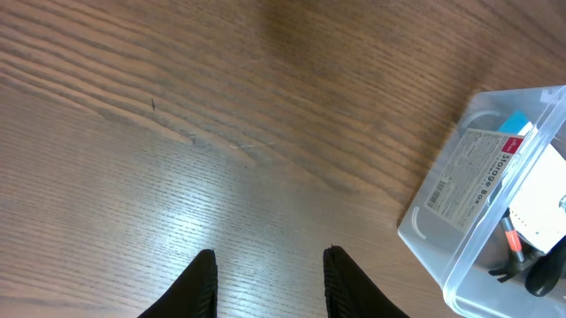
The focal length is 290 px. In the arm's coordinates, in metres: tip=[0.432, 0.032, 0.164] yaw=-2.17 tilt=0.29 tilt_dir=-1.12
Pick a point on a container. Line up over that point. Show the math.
Container: at (461, 250)
Where the gripper would land: (256, 158)
Error right in the picture ≈ 0.140 m
Error up in the picture ≈ -0.051 m
Picture right, in the arm's axes = (cos(yaw), sin(yaw)) = (cos(-2.17), sin(-2.17)) = (-0.564, -0.826)
Picture up, in the arm's axes = (-sin(yaw), cos(yaw)) = (0.826, -0.564)
Move = error right * picture right + error up * picture up = 0.140 * (-0.564, -0.826) + (-0.051) * (0.826, -0.564) = (-0.121, -0.087) m
Target = tip + move = (0.432, 0.032) + (-0.121, -0.087) = (0.311, -0.055) m
Distance to move = sqrt((-0.121)^2 + (-0.087)^2) = 0.149 m
Already lined up (within 0.02 m)? 0.149 >= 0.02, so no
